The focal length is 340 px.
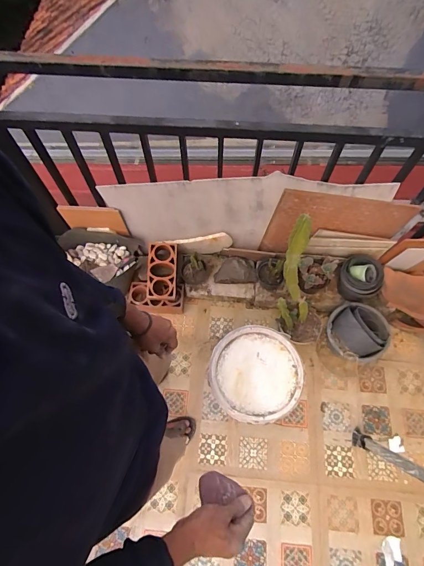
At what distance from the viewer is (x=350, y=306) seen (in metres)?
1.394

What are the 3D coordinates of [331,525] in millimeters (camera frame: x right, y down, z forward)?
(429, 871, 1228)

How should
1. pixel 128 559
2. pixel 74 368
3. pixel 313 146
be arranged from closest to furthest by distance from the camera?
pixel 74 368 → pixel 128 559 → pixel 313 146

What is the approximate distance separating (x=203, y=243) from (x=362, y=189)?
0.660 meters

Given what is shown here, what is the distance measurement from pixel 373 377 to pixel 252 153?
1.782 meters

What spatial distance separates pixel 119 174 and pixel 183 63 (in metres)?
0.477

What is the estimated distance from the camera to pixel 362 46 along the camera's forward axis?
2009 millimetres

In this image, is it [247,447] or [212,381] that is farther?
[247,447]

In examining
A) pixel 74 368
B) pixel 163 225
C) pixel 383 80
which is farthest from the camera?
pixel 163 225

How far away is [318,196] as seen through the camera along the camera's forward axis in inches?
46.26

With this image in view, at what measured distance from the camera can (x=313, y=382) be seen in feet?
4.746

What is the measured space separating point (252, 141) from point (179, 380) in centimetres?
185.2

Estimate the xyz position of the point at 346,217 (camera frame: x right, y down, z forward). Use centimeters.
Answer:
(50.3, -24.5, 127.5)

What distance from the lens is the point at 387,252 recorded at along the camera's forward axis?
140.4 cm

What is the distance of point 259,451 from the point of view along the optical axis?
1332 millimetres

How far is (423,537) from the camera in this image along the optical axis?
1.221 metres

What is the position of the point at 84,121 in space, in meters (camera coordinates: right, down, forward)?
(-0.375, -0.476, 1.004)

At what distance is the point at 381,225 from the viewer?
1297 millimetres

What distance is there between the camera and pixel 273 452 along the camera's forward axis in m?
1.329

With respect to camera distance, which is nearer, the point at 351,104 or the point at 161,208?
the point at 161,208

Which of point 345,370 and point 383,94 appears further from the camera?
point 383,94

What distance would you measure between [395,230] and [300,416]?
823 millimetres

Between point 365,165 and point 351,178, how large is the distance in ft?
0.211
